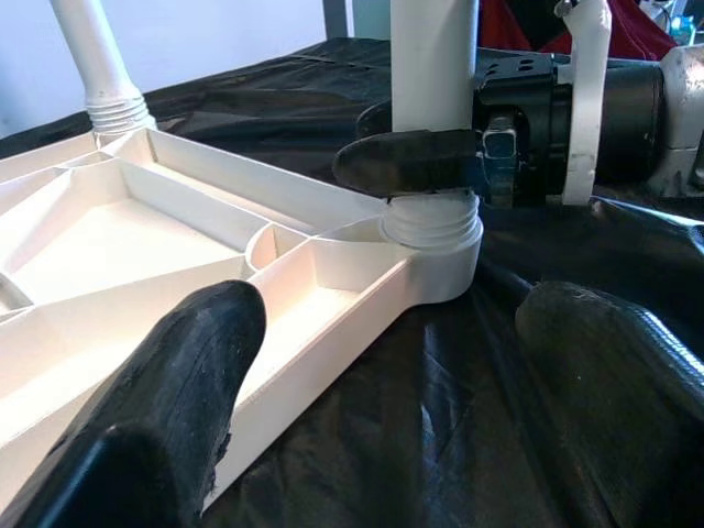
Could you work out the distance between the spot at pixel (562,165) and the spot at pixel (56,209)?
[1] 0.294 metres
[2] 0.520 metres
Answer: [1] 0.294 metres
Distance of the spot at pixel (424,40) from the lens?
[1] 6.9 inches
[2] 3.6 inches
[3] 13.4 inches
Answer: [1] 6.9 inches
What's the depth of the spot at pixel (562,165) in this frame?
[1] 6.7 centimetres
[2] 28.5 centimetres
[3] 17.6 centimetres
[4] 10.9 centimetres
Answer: [3] 17.6 centimetres
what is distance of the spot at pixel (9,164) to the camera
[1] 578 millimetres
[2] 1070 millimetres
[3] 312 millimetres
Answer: [3] 312 millimetres
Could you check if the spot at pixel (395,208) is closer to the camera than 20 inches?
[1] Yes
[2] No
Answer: [1] Yes
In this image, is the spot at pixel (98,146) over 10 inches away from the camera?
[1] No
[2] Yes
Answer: [2] Yes
